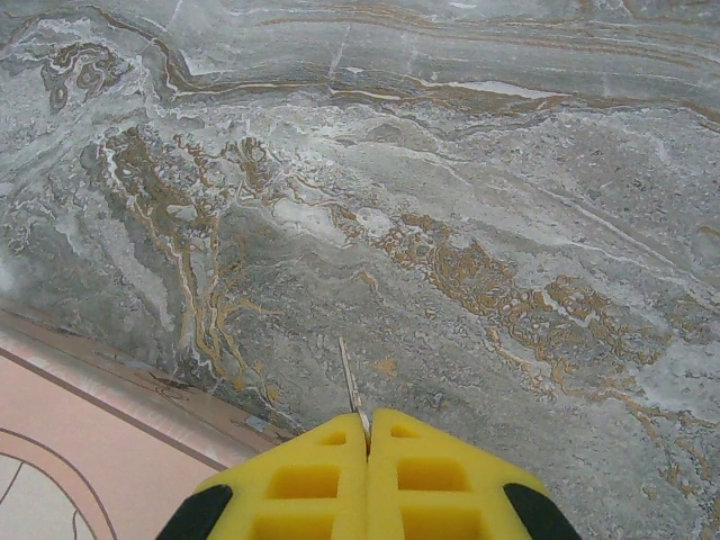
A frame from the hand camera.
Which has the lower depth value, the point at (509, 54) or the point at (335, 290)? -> The point at (335, 290).
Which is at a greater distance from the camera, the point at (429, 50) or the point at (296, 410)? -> The point at (429, 50).
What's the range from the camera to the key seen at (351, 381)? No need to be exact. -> Roughly 177 millimeters.
